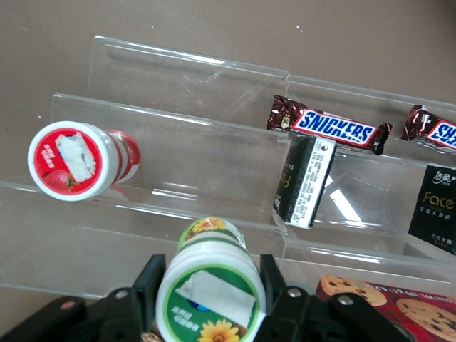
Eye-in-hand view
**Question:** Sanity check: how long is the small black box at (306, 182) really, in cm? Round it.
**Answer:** around 8 centimetres

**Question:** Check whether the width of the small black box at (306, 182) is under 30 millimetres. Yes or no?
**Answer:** No.

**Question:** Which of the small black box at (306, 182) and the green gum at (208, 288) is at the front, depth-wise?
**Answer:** The green gum is closest.

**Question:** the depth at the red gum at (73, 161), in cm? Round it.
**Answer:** Roughly 18 centimetres.

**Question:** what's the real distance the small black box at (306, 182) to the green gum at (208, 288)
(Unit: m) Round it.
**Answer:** Around 0.13 metres, point to point.

